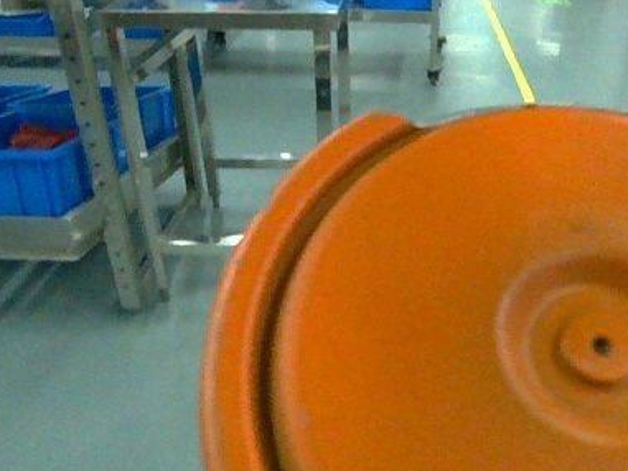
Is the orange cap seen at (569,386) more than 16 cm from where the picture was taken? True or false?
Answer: False
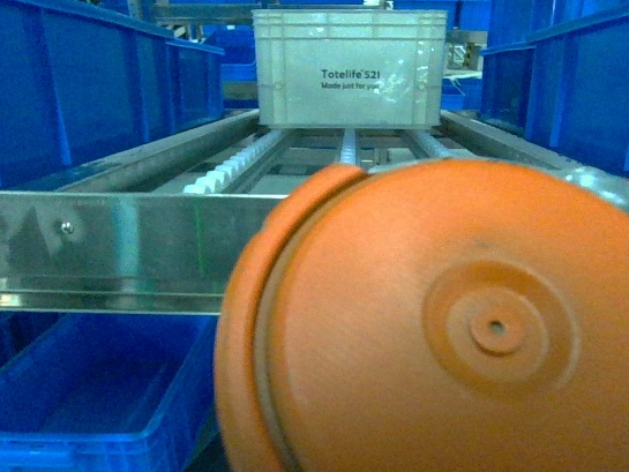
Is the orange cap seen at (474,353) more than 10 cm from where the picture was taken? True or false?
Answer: False
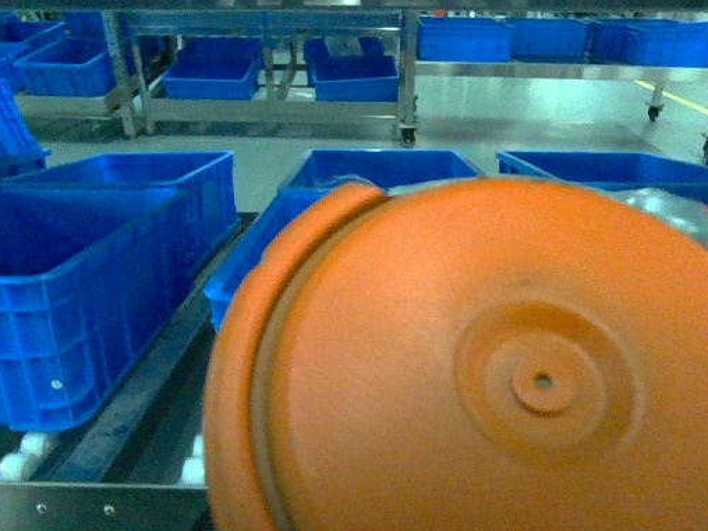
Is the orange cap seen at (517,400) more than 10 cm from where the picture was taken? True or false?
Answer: False
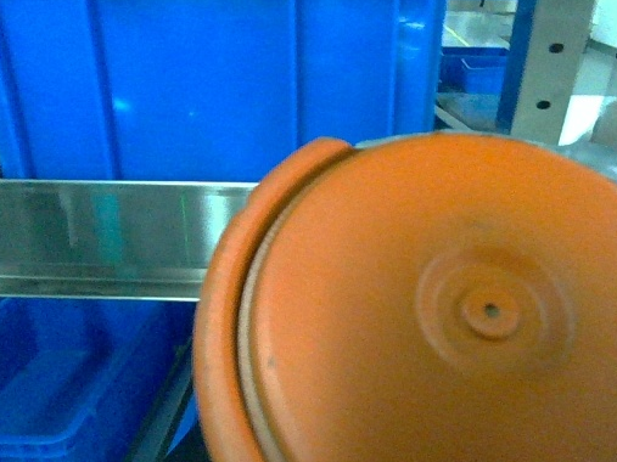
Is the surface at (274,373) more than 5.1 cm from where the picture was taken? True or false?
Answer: True
